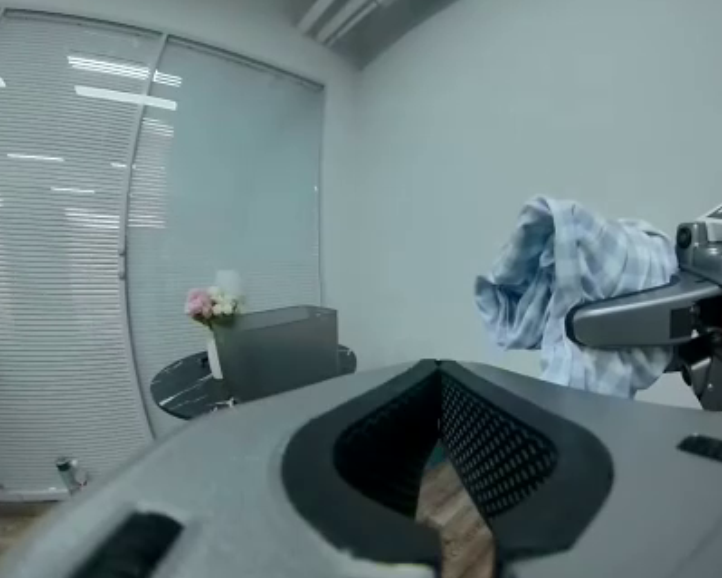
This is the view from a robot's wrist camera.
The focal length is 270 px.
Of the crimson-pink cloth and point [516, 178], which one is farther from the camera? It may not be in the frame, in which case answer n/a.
n/a
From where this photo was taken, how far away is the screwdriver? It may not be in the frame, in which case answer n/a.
n/a
Estimate the distance from the camera to the cloth. It may not be in the frame, in which case answer n/a.
13.5 cm
